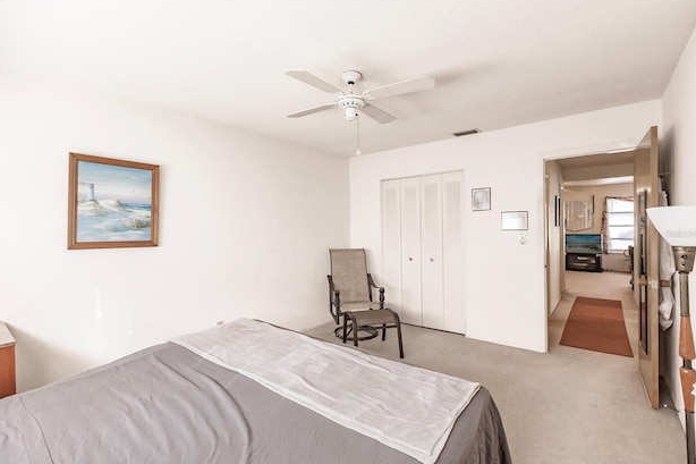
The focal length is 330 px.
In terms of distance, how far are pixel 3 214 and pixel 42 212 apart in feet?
0.64

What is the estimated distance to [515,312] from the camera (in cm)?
373

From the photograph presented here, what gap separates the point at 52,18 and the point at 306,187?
290 centimetres

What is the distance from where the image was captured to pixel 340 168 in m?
4.97

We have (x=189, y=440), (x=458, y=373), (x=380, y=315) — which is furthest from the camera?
(x=380, y=315)

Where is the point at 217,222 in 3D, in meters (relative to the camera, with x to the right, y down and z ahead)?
(-1.36, -0.09, 3.41)

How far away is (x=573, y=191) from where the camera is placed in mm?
9404

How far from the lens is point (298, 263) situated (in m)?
4.25

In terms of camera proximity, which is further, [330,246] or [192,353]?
[330,246]

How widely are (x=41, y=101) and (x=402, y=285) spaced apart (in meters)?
4.22

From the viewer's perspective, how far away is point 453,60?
7.31 feet

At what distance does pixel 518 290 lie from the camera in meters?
3.71

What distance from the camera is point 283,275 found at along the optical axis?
4.07 metres

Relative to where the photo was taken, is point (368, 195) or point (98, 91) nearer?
point (98, 91)

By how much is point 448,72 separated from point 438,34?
0.51 meters

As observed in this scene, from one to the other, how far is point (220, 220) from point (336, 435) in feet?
8.86

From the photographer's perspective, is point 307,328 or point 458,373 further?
point 307,328

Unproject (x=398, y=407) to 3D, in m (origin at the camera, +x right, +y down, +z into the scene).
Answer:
(0.21, 0.74, 1.39)

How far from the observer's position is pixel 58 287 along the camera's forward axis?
7.90 ft

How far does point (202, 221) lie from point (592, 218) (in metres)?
10.2

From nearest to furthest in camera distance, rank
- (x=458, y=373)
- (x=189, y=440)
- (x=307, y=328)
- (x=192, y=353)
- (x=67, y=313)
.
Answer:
(x=189, y=440)
(x=192, y=353)
(x=67, y=313)
(x=458, y=373)
(x=307, y=328)

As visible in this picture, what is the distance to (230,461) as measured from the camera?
1106 mm

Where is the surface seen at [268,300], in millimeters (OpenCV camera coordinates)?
(-945, 803, 3867)
